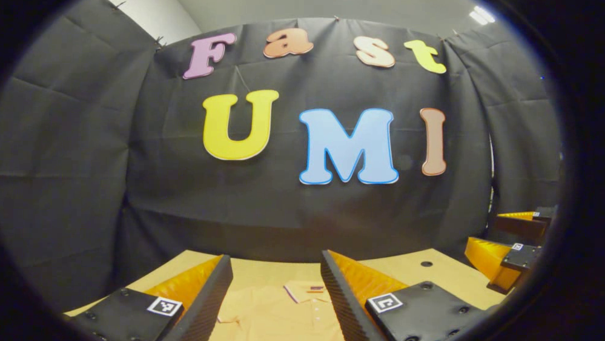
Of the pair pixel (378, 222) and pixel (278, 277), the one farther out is pixel (378, 222).
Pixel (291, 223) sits 0.74 meters from the camera.
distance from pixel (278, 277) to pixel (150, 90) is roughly 1.39 meters
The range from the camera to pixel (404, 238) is 0.73 meters.
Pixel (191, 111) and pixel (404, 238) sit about 1.23 meters from each other.
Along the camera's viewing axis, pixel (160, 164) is 0.78 meters out.
